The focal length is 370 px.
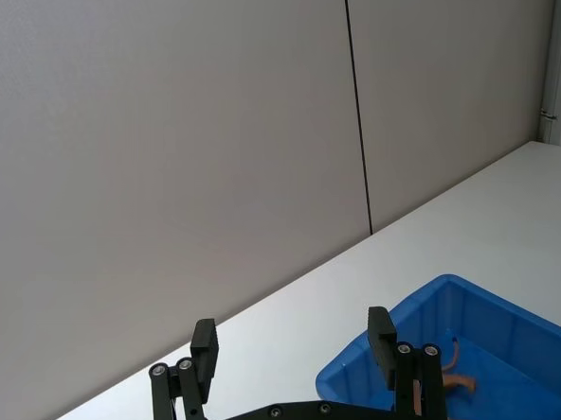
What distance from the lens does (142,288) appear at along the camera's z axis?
394 millimetres

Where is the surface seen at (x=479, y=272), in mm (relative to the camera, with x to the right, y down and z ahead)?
(242, 77, 454)

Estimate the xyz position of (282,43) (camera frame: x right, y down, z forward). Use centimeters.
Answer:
(0.3, -17.7, 39.2)

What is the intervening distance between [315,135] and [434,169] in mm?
251

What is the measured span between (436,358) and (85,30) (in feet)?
1.101

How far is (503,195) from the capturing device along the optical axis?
586mm

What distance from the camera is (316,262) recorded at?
0.517 metres

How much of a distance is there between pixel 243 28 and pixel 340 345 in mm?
342

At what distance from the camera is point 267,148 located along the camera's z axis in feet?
1.382

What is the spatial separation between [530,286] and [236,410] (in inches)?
13.66

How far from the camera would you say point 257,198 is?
1.427 ft

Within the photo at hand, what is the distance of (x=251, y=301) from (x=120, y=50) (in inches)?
12.52

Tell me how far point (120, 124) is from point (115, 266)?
14.0 centimetres

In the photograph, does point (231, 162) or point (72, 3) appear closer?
point (72, 3)

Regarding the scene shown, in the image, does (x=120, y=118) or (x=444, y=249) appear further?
(x=444, y=249)

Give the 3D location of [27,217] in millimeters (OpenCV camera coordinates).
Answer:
(-217, 6, 316)

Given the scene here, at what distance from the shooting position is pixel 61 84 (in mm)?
300

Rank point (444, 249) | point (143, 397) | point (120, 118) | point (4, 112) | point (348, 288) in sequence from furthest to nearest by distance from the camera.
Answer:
1. point (444, 249)
2. point (348, 288)
3. point (143, 397)
4. point (120, 118)
5. point (4, 112)

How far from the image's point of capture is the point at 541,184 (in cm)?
58.5

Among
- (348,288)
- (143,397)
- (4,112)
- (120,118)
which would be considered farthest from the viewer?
(348,288)

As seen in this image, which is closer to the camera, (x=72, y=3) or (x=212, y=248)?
(x=72, y=3)

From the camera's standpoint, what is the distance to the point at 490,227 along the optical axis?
525 mm

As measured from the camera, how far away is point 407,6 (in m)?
0.463
